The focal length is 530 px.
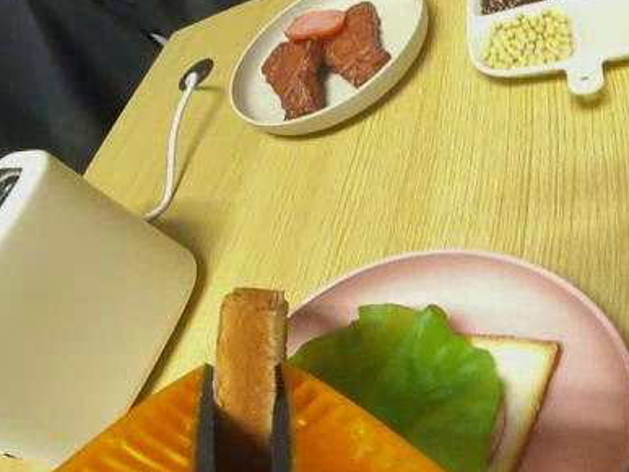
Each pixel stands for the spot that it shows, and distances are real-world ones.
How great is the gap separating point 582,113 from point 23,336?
358mm

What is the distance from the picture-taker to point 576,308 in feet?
0.664

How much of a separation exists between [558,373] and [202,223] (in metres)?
0.311

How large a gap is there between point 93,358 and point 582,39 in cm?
38.3

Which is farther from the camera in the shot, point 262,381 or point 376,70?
point 376,70

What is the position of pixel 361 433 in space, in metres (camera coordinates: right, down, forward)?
(0.012, 0.052, 0.114)

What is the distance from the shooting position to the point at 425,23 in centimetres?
37.7

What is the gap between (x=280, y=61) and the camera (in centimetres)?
46.1

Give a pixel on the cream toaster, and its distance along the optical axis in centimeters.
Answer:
[38,311], 28.3 centimeters

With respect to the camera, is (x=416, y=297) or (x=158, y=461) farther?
(x=416, y=297)

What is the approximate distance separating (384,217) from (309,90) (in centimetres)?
14.9

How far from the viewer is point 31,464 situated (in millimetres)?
378

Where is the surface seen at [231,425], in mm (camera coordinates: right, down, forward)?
(-19, 55, 125)

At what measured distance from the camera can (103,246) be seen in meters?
0.316

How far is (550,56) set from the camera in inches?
11.57

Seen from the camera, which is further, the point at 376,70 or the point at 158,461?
the point at 376,70

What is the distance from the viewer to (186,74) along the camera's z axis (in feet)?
2.013

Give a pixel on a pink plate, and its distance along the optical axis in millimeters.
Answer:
(590,362), 193 millimeters

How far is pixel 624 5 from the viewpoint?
0.273 metres

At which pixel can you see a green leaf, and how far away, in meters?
(413, 371), 0.220 meters
